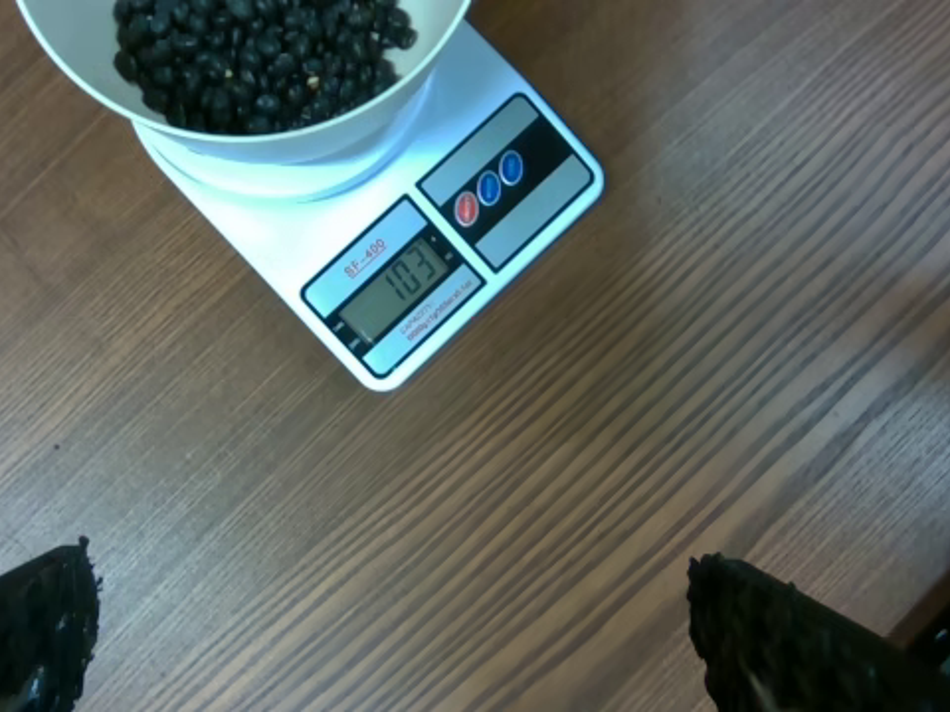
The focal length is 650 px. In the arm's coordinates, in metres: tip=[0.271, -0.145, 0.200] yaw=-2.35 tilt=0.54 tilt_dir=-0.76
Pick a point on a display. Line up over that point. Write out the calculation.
Display: pixel (414, 269)
Spot straight below the gripper: (411, 467)
Error right in the image ~ 0.000 m
Error up in the image ~ 0.091 m
Image right, in the arm's axes = (cos(yaw), sin(yaw)) = (cos(-2.35), sin(-2.35)) = (-0.703, -0.711)
Image up, in the arm's axes = (-sin(yaw), cos(yaw)) = (0.711, -0.703)
Move = error right * image right + error up * image up = 0.000 * (-0.703, -0.711) + 0.091 * (0.711, -0.703) = (0.065, -0.064) m
Target = tip + move = (0.271, -0.145) + (0.065, -0.064) = (0.336, -0.209) m
Length of the move = sqrt(0.065**2 + (-0.064)**2) = 0.091 m
Already lined up (within 0.02 m)? 0.091 >= 0.02, so no
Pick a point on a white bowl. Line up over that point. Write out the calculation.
White bowl: pixel (80, 42)
Spot straight below the gripper: (411, 467)
Error right in the image ~ -0.126 m
Error up in the image ~ 0.161 m
Image right, in the arm's axes = (cos(yaw), sin(yaw)) = (cos(-2.35), sin(-2.35)) = (-0.703, -0.711)
Image up, in the arm's axes = (-sin(yaw), cos(yaw)) = (0.711, -0.703)
Move = error right * image right + error up * image up = -0.126 * (-0.703, -0.711) + 0.161 * (0.711, -0.703) = (0.203, -0.024) m
Target = tip + move = (0.271, -0.145) + (0.203, -0.024) = (0.474, -0.169) m
Length of the move = sqrt(0.203**2 + (-0.024)**2) = 0.204 m
Already lined up (within 0.02 m)? 0.204 >= 0.02, so no
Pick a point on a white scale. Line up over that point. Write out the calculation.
White scale: pixel (388, 234)
Spot straight below the gripper: (411, 467)
Error right in the image ~ -0.012 m
Error up in the image ~ 0.106 m
Image right, in the arm's axes = (cos(yaw), sin(yaw)) = (cos(-2.35), sin(-2.35)) = (-0.703, -0.711)
Image up, in the arm's axes = (-sin(yaw), cos(yaw)) = (0.711, -0.703)
Move = error right * image right + error up * image up = -0.012 * (-0.703, -0.711) + 0.106 * (0.711, -0.703) = (0.084, -0.066) m
Target = tip + move = (0.271, -0.145) + (0.084, -0.066) = (0.355, -0.211) m
Length of the move = sqrt(0.084**2 + (-0.066)**2) = 0.107 m
Already lined up (within 0.02 m)? 0.107 >= 0.02, so no
